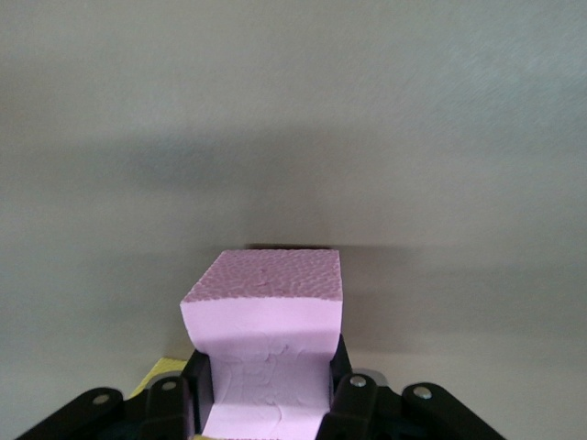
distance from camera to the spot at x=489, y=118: 158 mm
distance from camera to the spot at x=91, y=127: 194 mm
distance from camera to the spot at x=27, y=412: 269 mm
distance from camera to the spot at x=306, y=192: 183 mm
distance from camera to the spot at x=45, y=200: 213 mm
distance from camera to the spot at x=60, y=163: 204 mm
